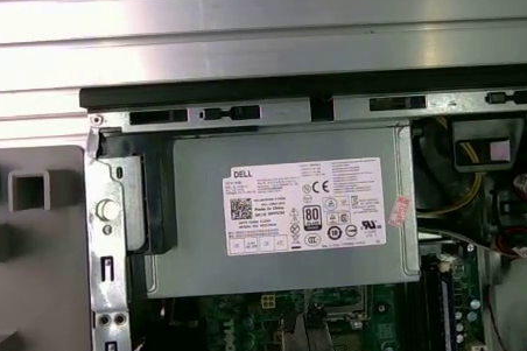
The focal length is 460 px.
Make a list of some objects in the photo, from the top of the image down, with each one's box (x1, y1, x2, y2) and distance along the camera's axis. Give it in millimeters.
- silver power supply unit: [146, 127, 419, 297]; 224 mm
- metal drive bay: [223, 157, 386, 255]; 224 mm

